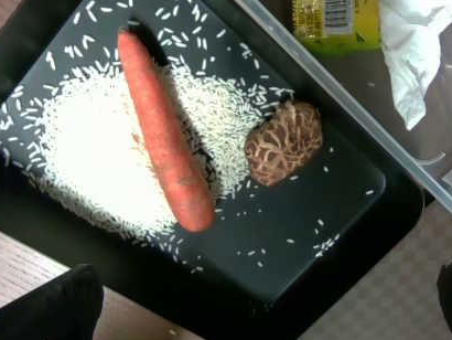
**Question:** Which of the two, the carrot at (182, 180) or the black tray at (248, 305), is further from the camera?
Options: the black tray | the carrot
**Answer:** the black tray

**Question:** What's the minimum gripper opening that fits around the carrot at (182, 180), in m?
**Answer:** 0.023 metres

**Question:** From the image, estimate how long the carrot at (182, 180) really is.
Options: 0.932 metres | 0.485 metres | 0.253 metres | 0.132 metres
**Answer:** 0.132 metres

